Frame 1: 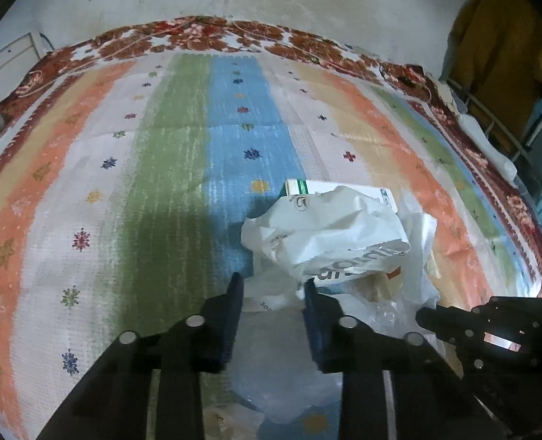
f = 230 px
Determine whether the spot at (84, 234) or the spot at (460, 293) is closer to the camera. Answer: the spot at (84, 234)
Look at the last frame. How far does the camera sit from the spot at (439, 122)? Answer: 0.674 m
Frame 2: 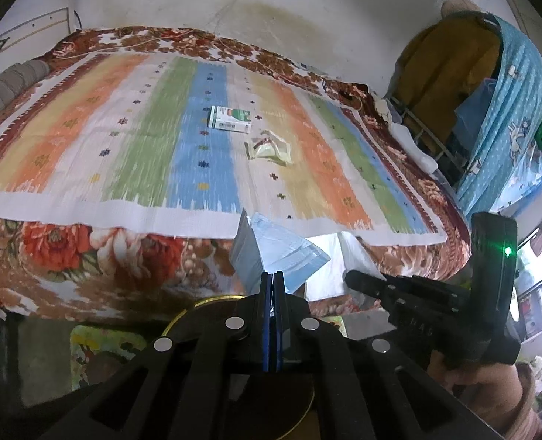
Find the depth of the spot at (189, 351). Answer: 0.066 m
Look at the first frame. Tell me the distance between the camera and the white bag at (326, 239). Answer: 0.114 m
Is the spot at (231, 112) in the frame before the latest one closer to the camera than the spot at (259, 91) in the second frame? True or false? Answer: true
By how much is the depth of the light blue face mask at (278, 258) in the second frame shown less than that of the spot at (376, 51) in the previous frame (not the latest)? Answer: 0.637 m
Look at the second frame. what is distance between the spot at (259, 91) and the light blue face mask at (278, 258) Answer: 0.775 m
